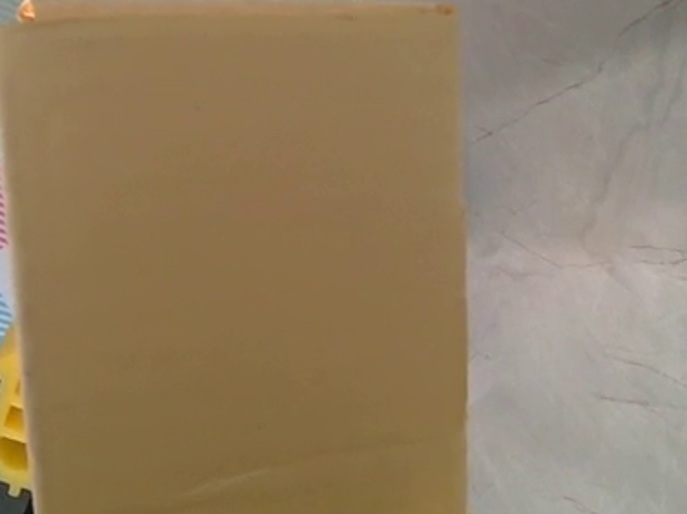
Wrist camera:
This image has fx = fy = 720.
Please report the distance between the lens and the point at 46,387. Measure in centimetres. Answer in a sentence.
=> It's about 5.9 cm away.
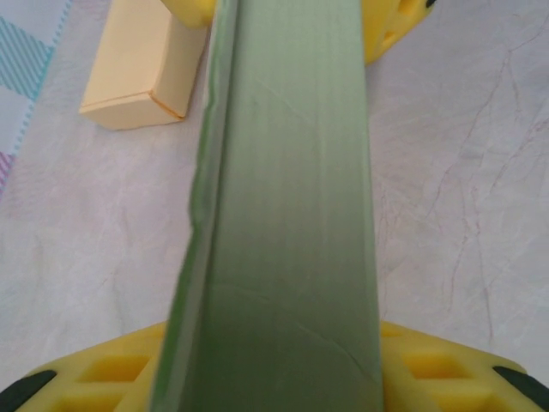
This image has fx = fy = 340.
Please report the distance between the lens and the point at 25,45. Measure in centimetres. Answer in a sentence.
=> It's about 48.1 cm away.
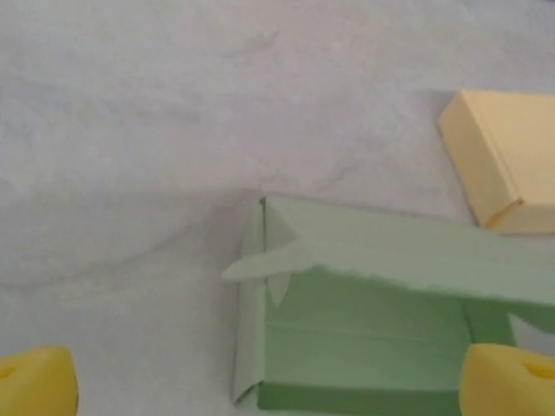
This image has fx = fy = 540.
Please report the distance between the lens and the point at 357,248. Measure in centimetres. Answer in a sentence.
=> It's about 19.7 cm away.
